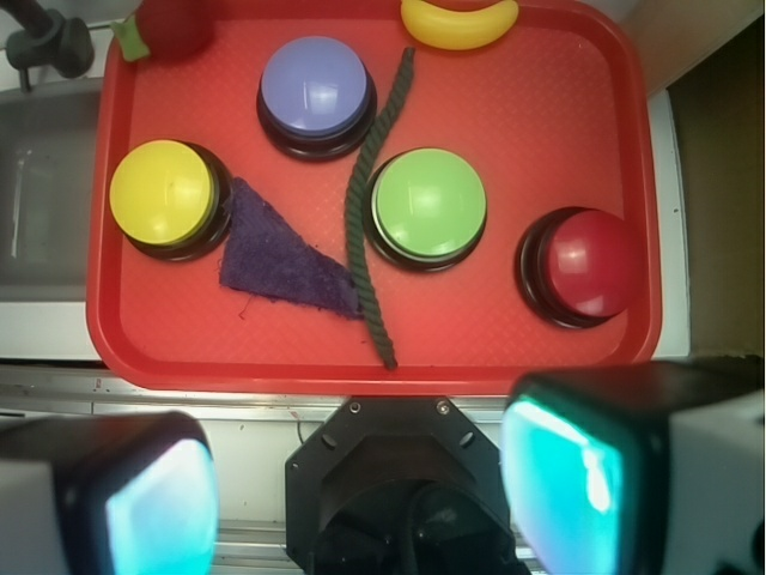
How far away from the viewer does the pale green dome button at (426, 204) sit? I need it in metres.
0.261 metres
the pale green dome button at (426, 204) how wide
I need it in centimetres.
7.9 centimetres
